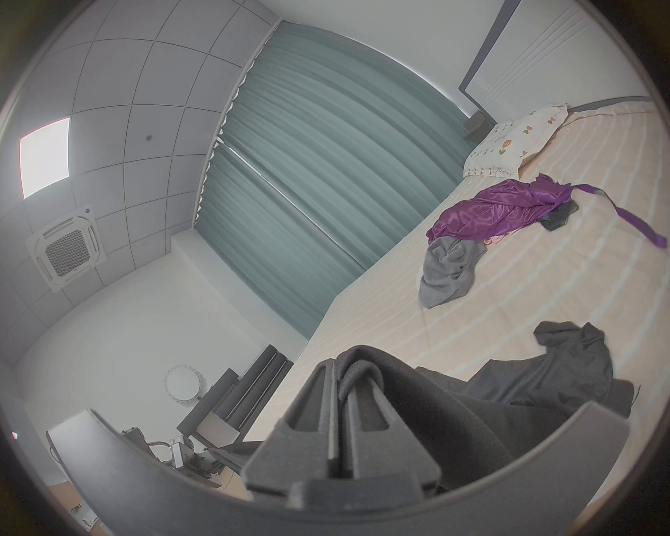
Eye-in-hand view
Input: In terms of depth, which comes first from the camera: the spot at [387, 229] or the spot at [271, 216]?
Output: The spot at [387, 229].
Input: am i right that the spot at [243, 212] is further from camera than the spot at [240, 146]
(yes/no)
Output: Yes.
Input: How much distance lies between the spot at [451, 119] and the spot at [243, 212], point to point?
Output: Around 2.45 metres.
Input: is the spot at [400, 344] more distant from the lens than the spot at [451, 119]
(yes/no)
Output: No.
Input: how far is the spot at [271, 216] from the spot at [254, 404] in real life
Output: Around 2.31 metres.
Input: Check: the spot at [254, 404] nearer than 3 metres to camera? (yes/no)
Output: Yes.
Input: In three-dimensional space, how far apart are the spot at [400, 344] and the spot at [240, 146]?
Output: Around 2.46 metres.
